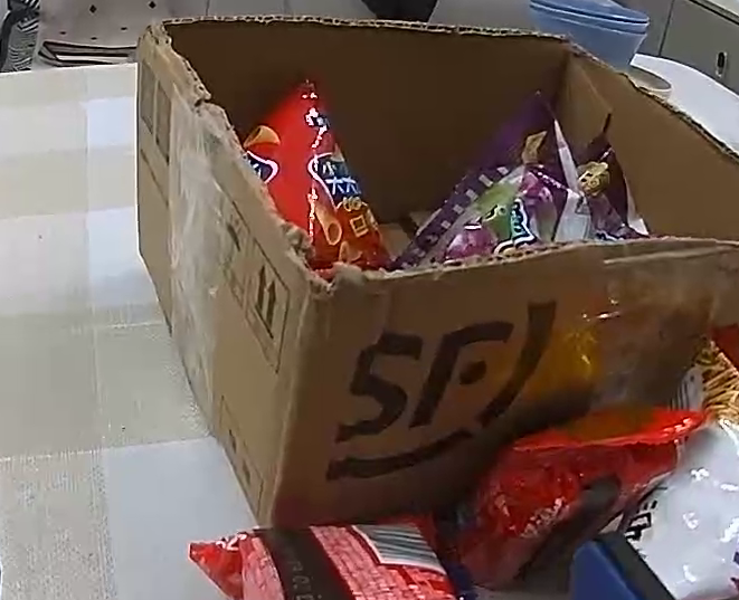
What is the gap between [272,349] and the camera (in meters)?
0.195

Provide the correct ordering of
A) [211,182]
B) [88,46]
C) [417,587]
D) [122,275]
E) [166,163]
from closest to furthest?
[417,587], [211,182], [166,163], [122,275], [88,46]

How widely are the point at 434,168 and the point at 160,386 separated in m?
0.200

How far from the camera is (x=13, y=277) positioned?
34.9cm

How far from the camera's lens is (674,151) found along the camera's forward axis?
0.343m

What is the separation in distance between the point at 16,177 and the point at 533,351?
0.386 meters

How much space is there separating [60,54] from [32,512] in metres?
2.391

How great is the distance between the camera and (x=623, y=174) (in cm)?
36.8

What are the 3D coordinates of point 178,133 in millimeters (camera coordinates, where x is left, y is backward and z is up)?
(71, -249, 64)

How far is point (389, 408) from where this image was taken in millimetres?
201

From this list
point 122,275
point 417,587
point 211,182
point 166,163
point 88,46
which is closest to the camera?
point 417,587

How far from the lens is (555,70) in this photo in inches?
15.65

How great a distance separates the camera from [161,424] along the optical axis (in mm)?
288

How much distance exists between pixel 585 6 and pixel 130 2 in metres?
2.364

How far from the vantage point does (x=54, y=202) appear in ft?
1.365

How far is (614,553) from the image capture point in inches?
4.01

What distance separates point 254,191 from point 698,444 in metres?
0.174

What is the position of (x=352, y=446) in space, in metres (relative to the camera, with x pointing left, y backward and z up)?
(0.005, -0.206, -0.044)

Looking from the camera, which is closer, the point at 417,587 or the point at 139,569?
the point at 417,587

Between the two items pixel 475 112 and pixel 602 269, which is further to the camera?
pixel 475 112

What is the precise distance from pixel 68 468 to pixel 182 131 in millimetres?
145

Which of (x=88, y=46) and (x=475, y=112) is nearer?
(x=475, y=112)

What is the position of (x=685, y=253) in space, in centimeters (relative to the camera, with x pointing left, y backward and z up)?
(-10.6, -21.4, 1.7)
